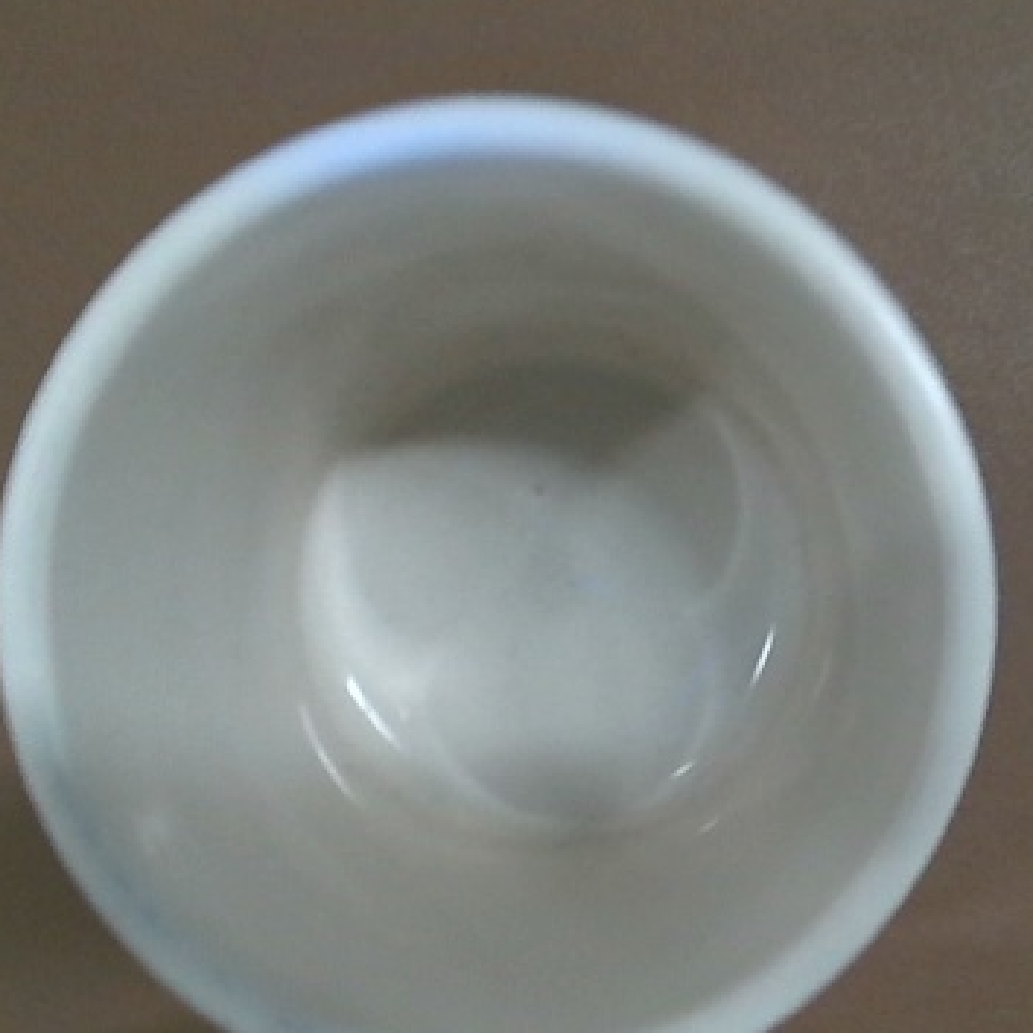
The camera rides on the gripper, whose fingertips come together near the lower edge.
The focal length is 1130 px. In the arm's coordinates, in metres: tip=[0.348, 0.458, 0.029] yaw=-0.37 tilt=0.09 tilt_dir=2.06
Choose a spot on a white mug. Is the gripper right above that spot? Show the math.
White mug: at (497, 547)
Going straight down, the gripper lands at: (530, 1028)
Gap right in the picture: about -0.007 m
Gap up in the picture: about 0.070 m
Picture right, in the arm's axes = (cos(yaw), sin(yaw)) = (cos(-0.37), sin(-0.37)) = (0.932, -0.362)
Picture up, in the arm's axes = (-sin(yaw), cos(yaw)) = (0.362, 0.932)
Move = gap right * picture right + gap up * picture up = -0.007 * (0.932, -0.362) + 0.070 * (0.362, 0.932) = (0.019, 0.068) m
Goal = tip + move = (0.348, 0.458) + (0.019, 0.068) = (0.367, 0.526) m
Length of the move = sqrt(0.019^2 + 0.068^2) = 0.071 m
Lined up (within 0.02 m)? 0.071 >= 0.02, so no
